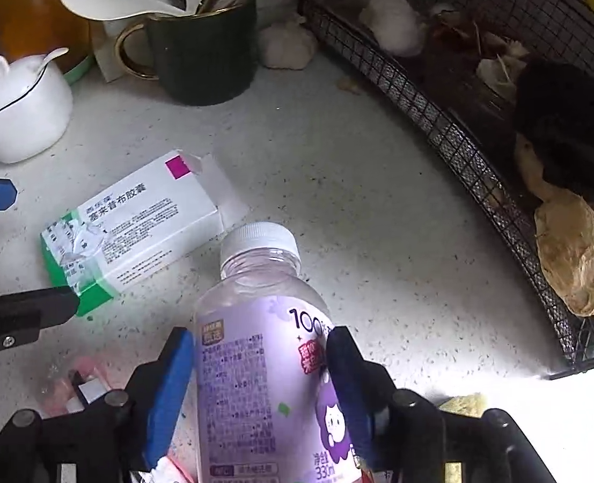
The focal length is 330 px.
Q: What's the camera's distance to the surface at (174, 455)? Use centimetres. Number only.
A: 13.9
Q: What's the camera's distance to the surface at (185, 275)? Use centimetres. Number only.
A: 18.6
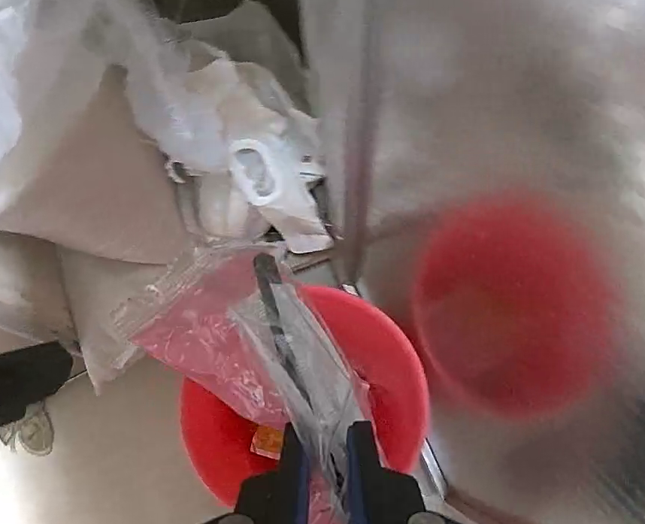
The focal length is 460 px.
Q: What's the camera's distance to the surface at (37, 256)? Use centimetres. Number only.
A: 44.3
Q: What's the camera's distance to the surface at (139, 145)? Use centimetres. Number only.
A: 38.3
